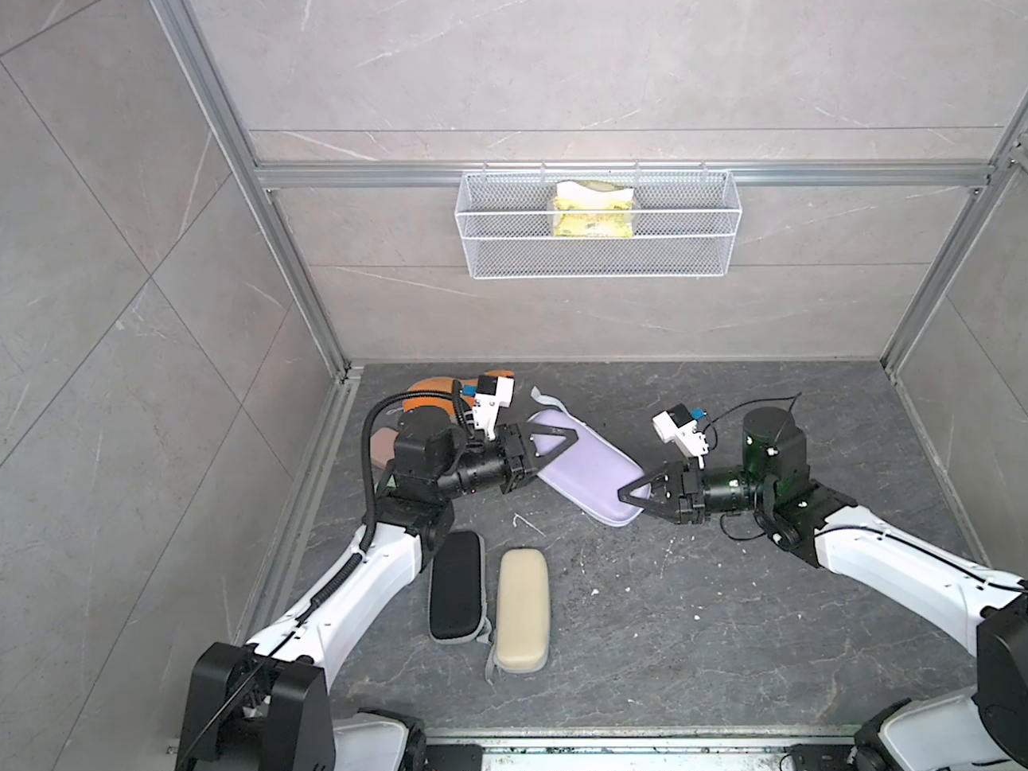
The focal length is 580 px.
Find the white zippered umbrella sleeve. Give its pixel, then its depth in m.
(519, 646), 0.822 m
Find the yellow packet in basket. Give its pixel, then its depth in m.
(596, 208), 0.889 m
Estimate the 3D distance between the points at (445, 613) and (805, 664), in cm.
53.4
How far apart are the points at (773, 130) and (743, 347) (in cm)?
45.9
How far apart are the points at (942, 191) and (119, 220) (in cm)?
120.2
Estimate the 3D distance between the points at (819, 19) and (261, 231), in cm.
91.6
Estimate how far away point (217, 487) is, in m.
0.870
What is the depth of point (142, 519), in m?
0.734
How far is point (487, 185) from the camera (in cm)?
93.2
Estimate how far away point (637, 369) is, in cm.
121.9
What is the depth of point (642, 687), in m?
0.825
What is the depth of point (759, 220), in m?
1.011
